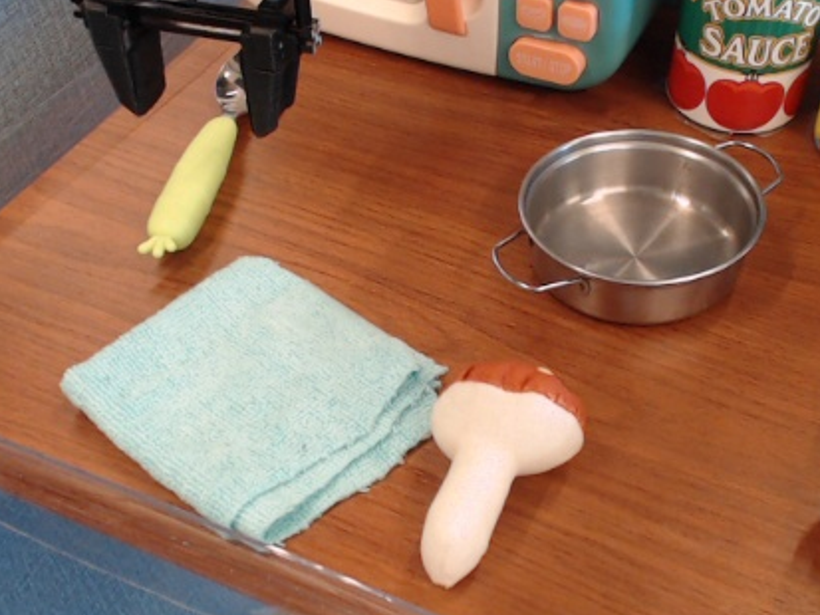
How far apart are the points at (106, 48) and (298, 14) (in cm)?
8.2
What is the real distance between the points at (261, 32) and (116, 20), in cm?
6.0
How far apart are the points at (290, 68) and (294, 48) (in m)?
0.025
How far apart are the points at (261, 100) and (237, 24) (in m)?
0.030
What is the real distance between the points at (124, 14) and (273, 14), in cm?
6.3
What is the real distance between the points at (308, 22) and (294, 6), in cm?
0.9
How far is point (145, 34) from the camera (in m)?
0.496
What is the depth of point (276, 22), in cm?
46.0
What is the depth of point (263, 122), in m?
0.488
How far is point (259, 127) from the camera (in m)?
0.491
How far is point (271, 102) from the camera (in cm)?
47.9
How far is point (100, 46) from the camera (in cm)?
48.1
